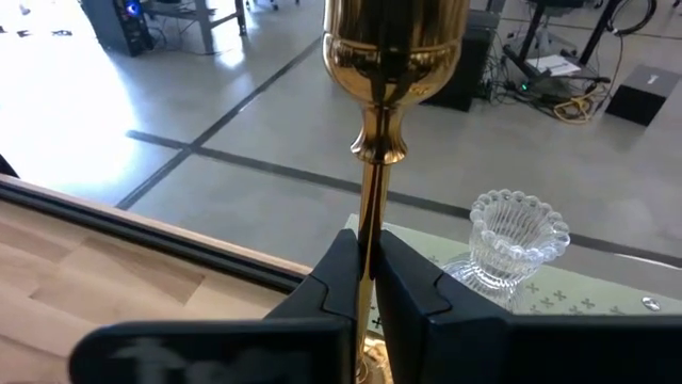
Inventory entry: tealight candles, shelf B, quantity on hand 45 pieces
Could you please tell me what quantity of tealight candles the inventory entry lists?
The entry lists 45 pieces of tealight candles.
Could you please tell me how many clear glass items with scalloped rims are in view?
Just one
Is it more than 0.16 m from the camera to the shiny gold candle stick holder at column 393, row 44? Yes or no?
No
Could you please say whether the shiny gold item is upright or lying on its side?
Upright
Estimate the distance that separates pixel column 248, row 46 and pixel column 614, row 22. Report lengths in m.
I'd say 2.94 m.
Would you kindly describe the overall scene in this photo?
A black gripper is around the slender stem of a shiny gold item, near a light wooden surface. A ribbed clear glass item sits on a pale green patterned surface to the right. Behind them is a grey floor with dark lines, along with some equipment and cables.
